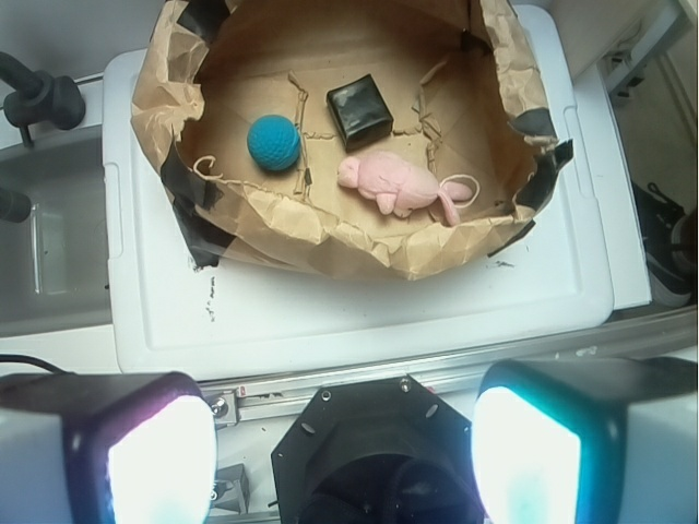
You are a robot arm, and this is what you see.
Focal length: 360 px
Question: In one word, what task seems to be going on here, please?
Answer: Picking

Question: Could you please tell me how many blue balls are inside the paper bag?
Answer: There is one blue ball inside the paper bag.

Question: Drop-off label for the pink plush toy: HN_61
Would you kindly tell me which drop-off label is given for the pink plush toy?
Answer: The drop-off label for the pink plush toy is HN_61.

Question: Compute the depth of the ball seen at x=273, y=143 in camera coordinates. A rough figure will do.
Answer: 0.28 m

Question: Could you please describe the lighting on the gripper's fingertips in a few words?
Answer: Very bright and overexposed

